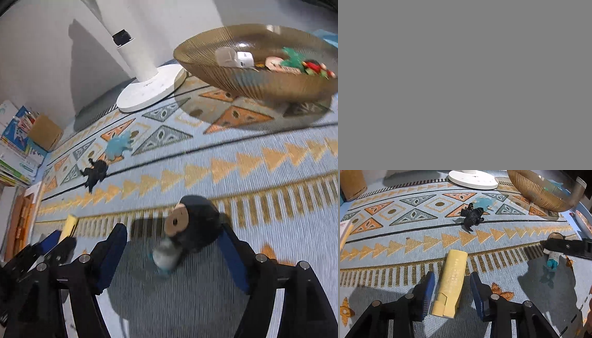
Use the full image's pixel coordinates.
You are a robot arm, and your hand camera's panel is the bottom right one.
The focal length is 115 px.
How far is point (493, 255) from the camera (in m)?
0.15
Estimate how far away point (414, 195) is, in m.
0.24
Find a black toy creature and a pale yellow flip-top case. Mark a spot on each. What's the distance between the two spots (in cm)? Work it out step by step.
Black toy creature: pixel (472, 217), depth ≈ 17.5 cm
Pale yellow flip-top case: pixel (452, 282), depth ≈ 11.6 cm
Difference in the image plane ≈ 8.9 cm
Depth difference = 17.5 − 11.6 = 5.9 cm
Total distance = √(difference in the image plane² + depth difference²) = √(8.9² + 5.9²) = 10.7 cm
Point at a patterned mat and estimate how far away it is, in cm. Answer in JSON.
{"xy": [408, 231], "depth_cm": 17.2}
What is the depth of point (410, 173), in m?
0.34
